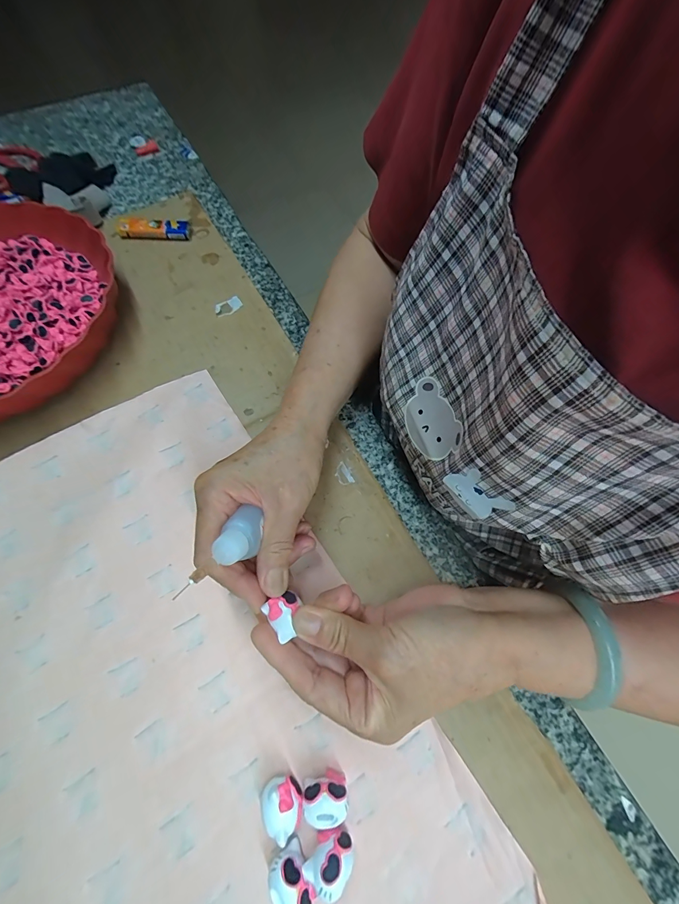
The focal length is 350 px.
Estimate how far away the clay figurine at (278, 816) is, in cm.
19.9
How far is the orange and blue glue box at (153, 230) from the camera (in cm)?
39.1
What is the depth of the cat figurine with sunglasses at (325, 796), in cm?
20.0
